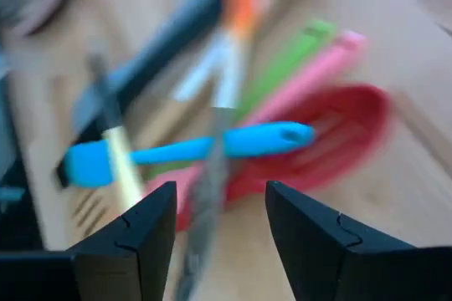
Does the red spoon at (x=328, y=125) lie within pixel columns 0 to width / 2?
No.
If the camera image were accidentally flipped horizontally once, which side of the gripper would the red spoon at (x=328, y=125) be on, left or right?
Left.
